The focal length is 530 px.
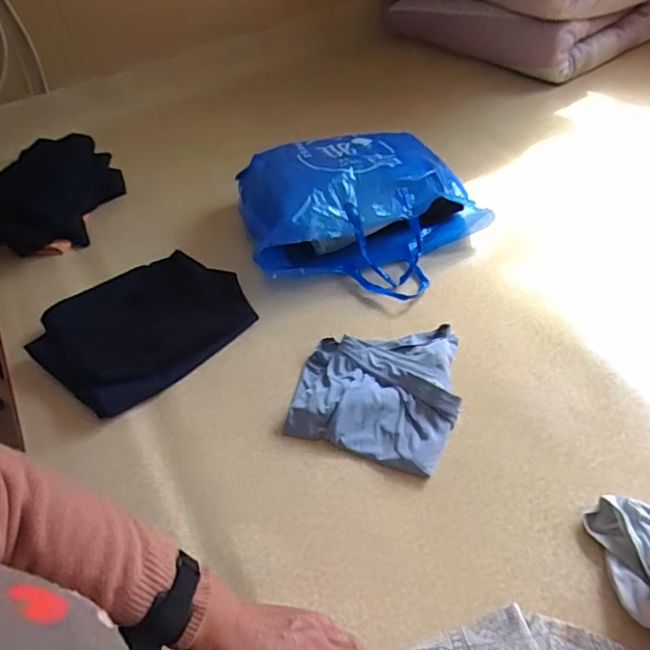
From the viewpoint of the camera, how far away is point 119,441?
735mm

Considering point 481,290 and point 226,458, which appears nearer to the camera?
point 226,458

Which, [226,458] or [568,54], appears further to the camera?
[568,54]

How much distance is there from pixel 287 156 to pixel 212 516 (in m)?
0.640

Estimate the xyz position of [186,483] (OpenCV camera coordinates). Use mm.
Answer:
(-179, 206, 683)

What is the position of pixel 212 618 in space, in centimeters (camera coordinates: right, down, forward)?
(-9.2, 24.1, 43.4)

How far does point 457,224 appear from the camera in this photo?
1.016 metres

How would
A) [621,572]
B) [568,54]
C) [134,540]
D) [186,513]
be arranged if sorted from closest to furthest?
1. [134,540]
2. [621,572]
3. [186,513]
4. [568,54]

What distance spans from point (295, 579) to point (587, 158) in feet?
3.191

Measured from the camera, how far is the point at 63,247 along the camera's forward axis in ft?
3.453

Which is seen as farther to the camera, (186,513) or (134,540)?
(186,513)

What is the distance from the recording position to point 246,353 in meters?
0.835

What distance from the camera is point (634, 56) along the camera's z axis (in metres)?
1.452

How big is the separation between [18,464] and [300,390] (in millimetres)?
441

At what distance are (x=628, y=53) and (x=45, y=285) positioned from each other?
160.3 centimetres

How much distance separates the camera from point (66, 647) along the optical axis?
21.3 centimetres

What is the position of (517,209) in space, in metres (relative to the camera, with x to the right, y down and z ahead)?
(0.372, -0.223, 1.019)

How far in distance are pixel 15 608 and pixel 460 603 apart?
0.481 metres

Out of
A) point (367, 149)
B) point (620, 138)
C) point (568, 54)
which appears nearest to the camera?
point (367, 149)

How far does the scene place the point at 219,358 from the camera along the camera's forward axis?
83.0 cm

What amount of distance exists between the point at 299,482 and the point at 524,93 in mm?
1180

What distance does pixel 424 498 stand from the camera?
643 millimetres

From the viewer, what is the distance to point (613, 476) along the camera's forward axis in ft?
2.084
